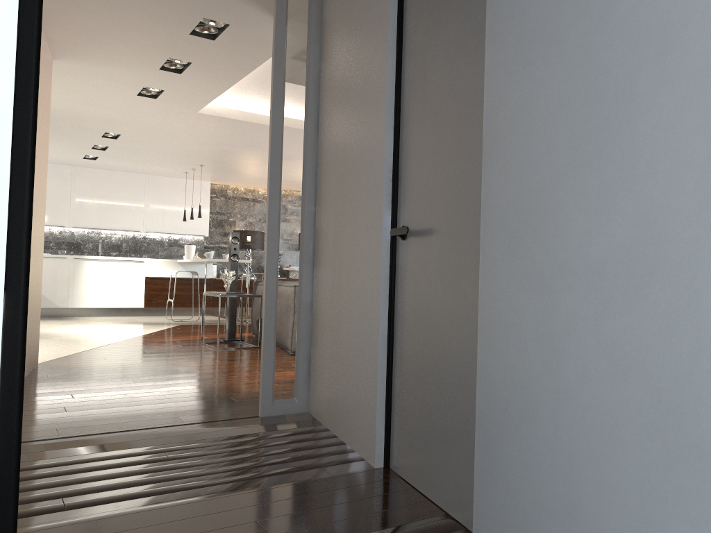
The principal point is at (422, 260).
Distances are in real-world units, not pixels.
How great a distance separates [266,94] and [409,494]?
5228 millimetres

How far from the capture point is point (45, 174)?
16.1 feet

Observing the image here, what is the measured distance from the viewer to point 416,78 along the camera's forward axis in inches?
95.1

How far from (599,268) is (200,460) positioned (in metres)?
2.08

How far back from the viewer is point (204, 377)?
4.54 m

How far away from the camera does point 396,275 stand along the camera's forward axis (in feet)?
8.25

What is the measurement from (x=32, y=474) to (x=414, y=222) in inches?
68.1

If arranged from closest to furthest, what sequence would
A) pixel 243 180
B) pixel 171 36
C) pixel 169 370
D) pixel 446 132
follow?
pixel 446 132 → pixel 171 36 → pixel 169 370 → pixel 243 180

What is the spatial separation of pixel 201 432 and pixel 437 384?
147 cm

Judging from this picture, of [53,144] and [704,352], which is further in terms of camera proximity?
[53,144]

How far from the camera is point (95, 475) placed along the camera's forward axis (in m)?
2.31

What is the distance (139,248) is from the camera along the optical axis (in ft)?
36.4

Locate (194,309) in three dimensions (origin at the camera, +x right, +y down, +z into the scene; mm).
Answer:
(-4125, 880, 11017)

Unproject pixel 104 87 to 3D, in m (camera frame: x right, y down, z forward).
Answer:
(-3.00, -1.63, 5.77)

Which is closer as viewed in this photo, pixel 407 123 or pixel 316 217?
pixel 407 123

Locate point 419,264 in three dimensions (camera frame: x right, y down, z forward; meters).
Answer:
(-0.01, 0.02, 2.32)

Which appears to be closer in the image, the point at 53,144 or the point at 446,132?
the point at 446,132

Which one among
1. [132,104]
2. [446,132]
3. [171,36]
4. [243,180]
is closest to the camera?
[446,132]

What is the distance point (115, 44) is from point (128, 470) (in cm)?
356

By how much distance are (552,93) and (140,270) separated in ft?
34.7

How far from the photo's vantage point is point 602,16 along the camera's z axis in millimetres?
1089

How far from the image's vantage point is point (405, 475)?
2.35m

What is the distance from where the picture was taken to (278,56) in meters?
3.42
